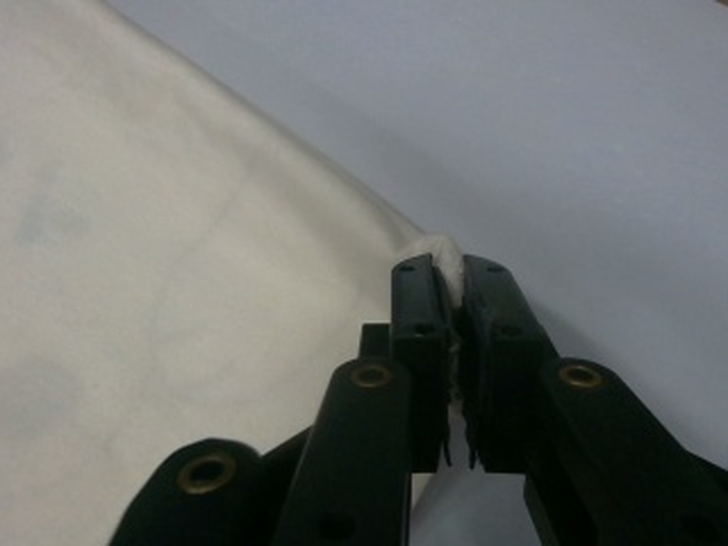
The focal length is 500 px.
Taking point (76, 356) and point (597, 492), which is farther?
point (76, 356)

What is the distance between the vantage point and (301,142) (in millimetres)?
154

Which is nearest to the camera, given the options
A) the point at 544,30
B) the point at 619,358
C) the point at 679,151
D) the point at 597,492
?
the point at 597,492

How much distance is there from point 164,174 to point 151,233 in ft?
0.076

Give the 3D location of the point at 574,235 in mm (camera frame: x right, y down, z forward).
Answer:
(58, -10, 133)

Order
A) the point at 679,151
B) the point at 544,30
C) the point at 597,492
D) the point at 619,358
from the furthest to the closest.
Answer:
the point at 544,30
the point at 679,151
the point at 619,358
the point at 597,492

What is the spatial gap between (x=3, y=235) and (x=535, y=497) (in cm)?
17.5

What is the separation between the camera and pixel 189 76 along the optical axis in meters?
0.176

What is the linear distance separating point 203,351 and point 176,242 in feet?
0.137

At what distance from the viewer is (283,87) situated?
163mm

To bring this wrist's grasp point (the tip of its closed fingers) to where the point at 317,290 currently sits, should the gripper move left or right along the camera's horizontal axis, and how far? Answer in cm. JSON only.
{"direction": "left", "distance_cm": 2.9}

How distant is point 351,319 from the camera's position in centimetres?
12.5

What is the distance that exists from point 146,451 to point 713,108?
0.188m

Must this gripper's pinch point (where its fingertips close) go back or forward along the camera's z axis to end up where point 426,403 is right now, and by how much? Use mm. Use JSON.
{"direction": "back", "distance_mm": 33}

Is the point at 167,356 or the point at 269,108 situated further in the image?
the point at 269,108

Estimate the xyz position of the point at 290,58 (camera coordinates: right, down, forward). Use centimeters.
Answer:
(-2.5, -7.3, 16.8)

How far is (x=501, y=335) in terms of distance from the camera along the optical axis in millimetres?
75

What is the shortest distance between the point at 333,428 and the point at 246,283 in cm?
8.3

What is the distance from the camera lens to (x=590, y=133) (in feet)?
0.483

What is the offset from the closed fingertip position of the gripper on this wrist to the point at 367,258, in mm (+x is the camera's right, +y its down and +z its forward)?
(-15, -12, 17)

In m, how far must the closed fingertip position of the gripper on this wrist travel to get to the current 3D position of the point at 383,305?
0.016

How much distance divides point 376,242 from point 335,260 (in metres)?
0.013

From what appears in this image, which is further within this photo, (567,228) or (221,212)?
(221,212)

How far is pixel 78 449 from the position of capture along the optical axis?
4.60 inches

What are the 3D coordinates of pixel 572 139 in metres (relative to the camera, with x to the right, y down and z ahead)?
(0.064, -0.041, 0.146)

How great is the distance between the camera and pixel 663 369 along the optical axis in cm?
11.6

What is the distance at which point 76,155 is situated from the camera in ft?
0.581
